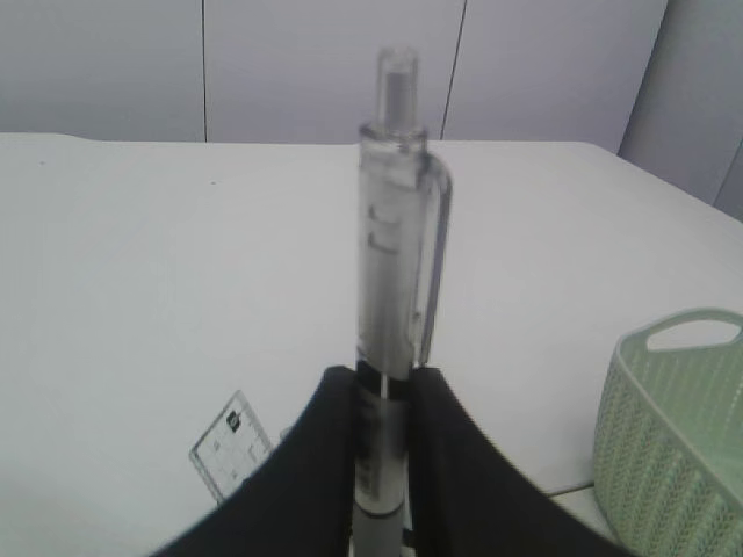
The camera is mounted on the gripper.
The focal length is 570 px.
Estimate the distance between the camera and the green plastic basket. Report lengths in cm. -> 24.5 centimetres
